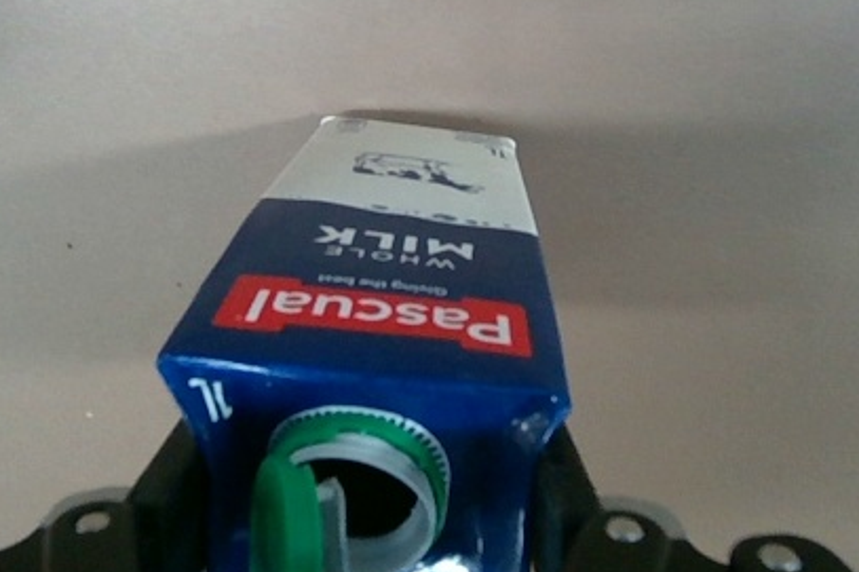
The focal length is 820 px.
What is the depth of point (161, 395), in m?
0.365
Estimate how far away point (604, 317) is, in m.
0.352
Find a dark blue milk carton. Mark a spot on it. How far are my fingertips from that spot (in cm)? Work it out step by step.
Where the fingertips would meet: at (375, 476), depth ~ 16.4 cm
Dark blue milk carton: at (361, 368), depth ~ 13.6 cm
Ahead = object depth - fingertip depth = 13.6 - 16.4 = -2.8 cm
Right of the fingertips ~ 0.0 cm
Down from the fingertips ~ -2.9 cm
Distance = sqrt(ahead**2 + right**2 + down**2) = sqrt((-2.8)**2 + 0.0**2 + (-2.9)**2) = 4.0 cm
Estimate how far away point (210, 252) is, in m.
0.345
